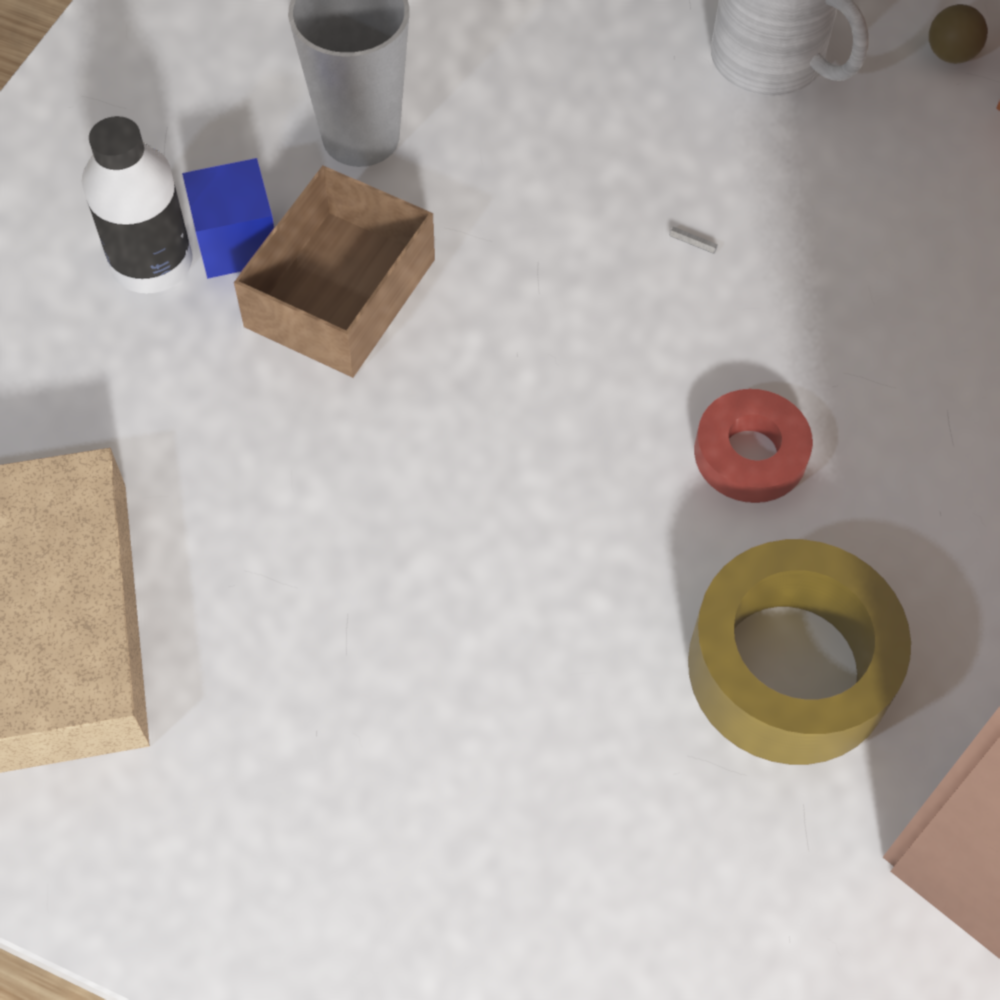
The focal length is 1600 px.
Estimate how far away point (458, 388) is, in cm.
99.0
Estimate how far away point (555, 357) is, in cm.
100.2
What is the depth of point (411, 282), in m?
1.014
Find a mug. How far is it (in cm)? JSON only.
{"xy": [783, 43], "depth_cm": 106.5}
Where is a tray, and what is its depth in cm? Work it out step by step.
Position in the image: (336, 270)
Edges: (283, 344), (387, 194)
Size in pixels = √((387 - 283)² + (344 - 194)²) = 183 px
True size ≈ 11.6 cm
Depth = focal length · true size / size in pixels = 1600 · 11.6 / 183 = 101.4 cm
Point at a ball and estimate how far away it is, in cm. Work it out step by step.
Position in the image: (958, 34)
Edges: (929, 34), (987, 34)
Size in pixels = 987 - 929 = 58 px
True size ≈ 3.9 cm
Depth = focal length · true size / size in pixels = 1600 · 3.9 / 58 = 107.6 cm
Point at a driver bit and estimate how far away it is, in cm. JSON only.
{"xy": [693, 240], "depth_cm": 104.0}
